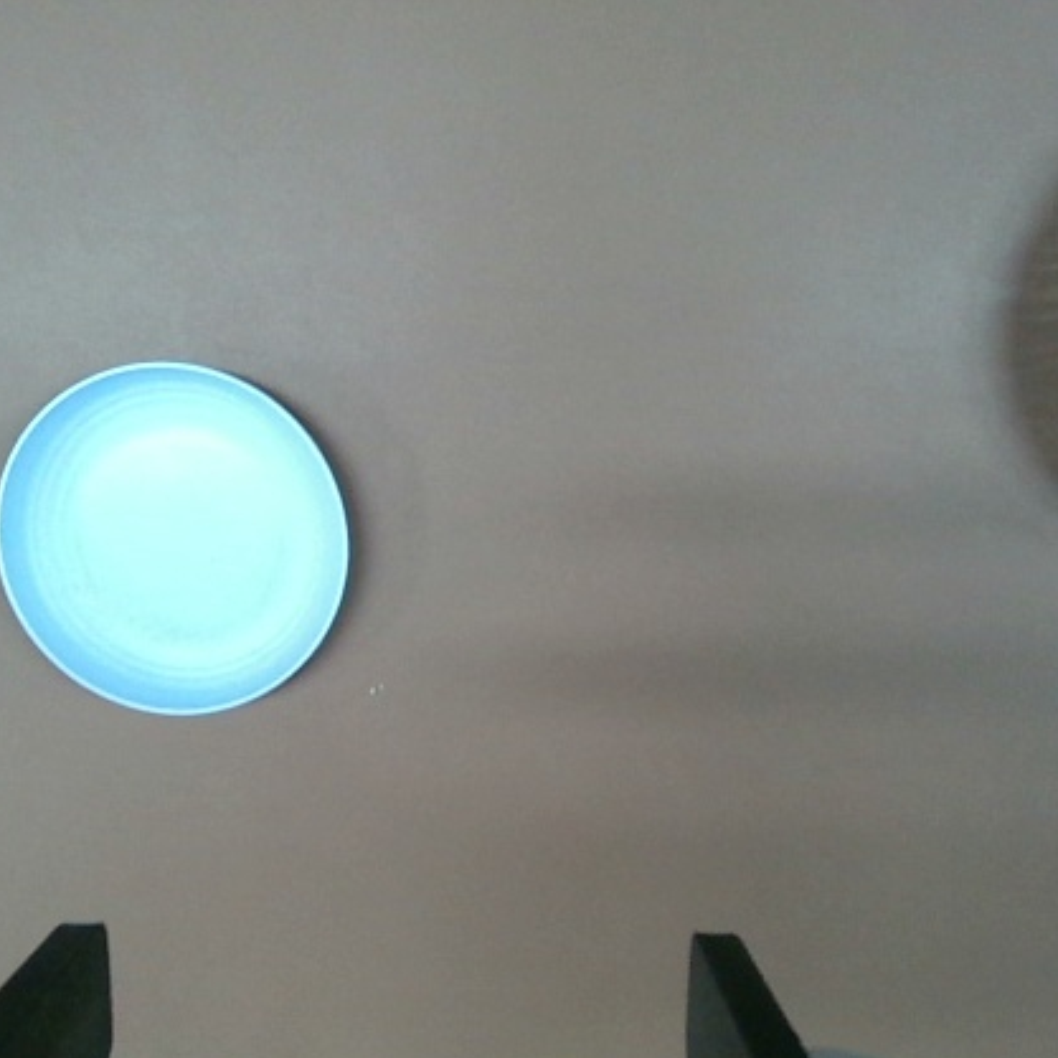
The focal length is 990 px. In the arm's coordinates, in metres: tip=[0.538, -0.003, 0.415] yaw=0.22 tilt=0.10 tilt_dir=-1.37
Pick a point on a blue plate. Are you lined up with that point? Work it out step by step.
Blue plate: at (168, 529)
Spot straight below the gripper: (445, 591)
Gap right in the image ≈ -0.158 m
Gap up in the image ≈ 0.040 m
Image right, in the arm's axes = (cos(yaw), sin(yaw)) = (cos(0.22), sin(0.22)) = (0.976, 0.218)
Image up, in the arm's axes = (-sin(yaw), cos(yaw)) = (-0.218, 0.976)
Move = gap right × image right + gap up × image up = -0.158 × (0.976, 0.218) + 0.040 × (-0.218, 0.976) = (-0.163, 0.005) m
New position = tip + move = (0.538, -0.003) + (-0.163, 0.005) = (0.375, 0.002) m
Distance to move = √((-0.163)² + 0.005²) = 0.163 m
Lined up (within 0.02 m)? 0.163 ≥ 0.02, so no
